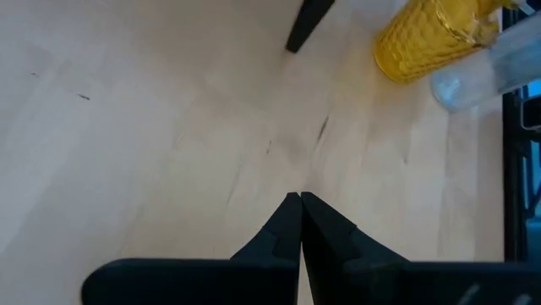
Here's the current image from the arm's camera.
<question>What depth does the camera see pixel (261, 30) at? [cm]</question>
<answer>22.0 cm or so.</answer>
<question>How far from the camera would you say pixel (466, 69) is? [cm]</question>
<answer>It's 26.1 cm away.</answer>
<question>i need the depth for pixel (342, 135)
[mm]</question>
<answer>227 mm.</answer>
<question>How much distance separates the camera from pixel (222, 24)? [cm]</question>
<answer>The camera is 20.7 cm from pixel (222, 24).</answer>
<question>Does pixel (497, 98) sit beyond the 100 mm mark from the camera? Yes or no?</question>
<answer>Yes.</answer>
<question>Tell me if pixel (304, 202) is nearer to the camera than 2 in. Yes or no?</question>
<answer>No.</answer>
